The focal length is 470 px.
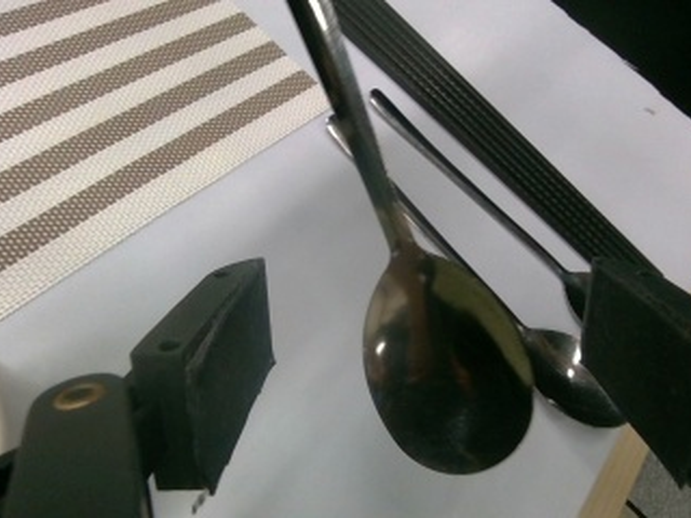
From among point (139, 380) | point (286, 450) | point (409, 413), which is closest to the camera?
point (139, 380)

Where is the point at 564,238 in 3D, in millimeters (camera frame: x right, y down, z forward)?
(112, -10, 231)

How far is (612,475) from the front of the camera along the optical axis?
19.1 centimetres

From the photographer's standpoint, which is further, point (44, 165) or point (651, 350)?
point (44, 165)

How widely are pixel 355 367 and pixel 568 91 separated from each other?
223 millimetres

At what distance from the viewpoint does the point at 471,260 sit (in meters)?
0.214

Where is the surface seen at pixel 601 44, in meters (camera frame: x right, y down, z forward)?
(0.179, -0.150, 0.312)

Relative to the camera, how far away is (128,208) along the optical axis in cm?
18.9

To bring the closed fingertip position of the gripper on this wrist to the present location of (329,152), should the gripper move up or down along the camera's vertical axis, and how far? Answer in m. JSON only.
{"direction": "up", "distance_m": 0.057}

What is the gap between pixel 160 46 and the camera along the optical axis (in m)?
0.225

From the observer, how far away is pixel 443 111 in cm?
24.7

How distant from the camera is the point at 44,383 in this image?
15.8 cm

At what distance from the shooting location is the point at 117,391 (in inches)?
2.65

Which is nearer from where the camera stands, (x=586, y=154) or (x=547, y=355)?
(x=547, y=355)

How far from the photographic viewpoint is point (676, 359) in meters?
0.069

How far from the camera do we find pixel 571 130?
26.6 cm

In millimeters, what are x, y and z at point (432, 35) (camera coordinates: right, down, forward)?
(52, -132, 273)

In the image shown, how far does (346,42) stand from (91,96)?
128 millimetres

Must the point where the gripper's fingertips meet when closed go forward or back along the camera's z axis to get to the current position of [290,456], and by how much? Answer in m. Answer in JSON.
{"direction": "forward", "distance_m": 0.052}

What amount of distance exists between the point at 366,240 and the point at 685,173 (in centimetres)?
21.9

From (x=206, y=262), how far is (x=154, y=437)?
0.124 m

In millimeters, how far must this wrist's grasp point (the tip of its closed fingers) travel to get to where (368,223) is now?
101

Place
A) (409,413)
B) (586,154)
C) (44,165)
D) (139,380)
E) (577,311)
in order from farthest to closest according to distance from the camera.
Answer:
(586,154) → (577,311) → (44,165) → (409,413) → (139,380)

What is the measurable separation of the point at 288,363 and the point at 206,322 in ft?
0.346

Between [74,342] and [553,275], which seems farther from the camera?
[553,275]

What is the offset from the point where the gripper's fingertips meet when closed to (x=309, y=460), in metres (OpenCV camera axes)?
(-0.031, 0.063, 0.052)

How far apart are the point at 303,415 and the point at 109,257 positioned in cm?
9.2
